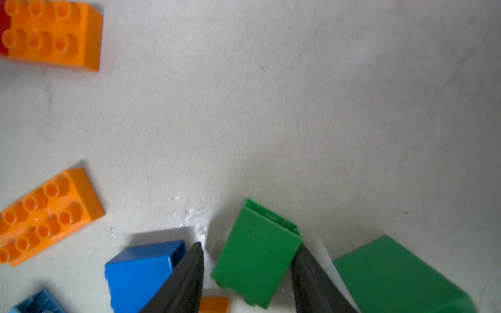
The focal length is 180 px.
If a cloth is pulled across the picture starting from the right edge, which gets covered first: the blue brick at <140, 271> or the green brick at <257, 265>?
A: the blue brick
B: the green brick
B
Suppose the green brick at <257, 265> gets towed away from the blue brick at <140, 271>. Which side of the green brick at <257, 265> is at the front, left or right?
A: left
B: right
B
